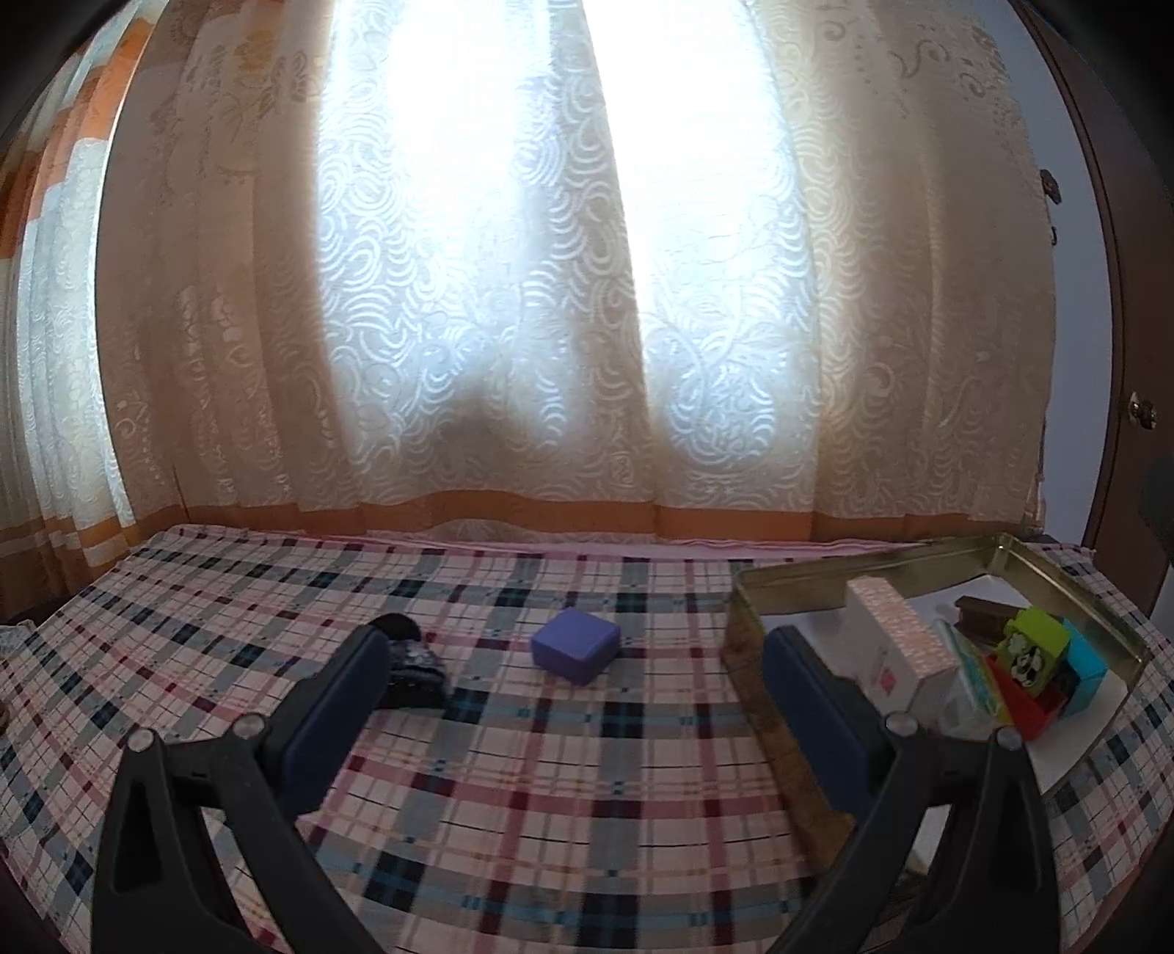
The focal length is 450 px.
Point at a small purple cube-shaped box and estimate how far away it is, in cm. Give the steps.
Position in the image: (576, 645)
Opposite edges: (538, 630), (613, 661)
Apparent size = sqrt((613 - 538)^2 + (661 - 630)^2) = 81 px
True size: about 4.6 cm
Depth = focal length * true size / apparent size = 450 * 4.6 / 81 = 25.6 cm
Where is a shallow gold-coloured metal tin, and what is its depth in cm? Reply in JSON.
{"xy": [748, 646], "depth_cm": 20.4}
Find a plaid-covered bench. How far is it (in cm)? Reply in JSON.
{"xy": [513, 748], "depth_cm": 19.2}
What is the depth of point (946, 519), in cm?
34.3
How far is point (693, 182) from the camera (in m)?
0.259
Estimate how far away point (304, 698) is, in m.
0.070
